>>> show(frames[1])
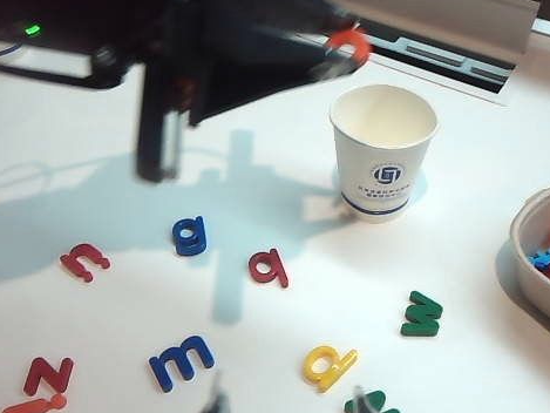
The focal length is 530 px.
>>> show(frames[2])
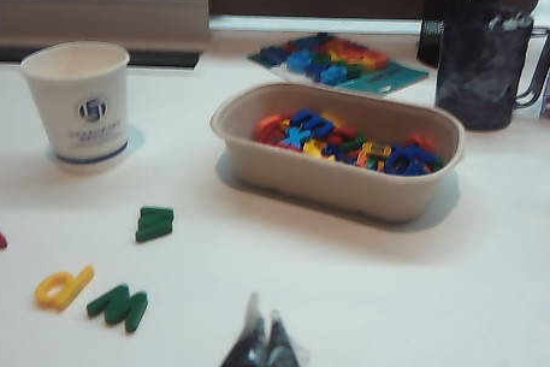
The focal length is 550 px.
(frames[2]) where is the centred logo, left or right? Left
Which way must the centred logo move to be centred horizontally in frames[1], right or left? Left
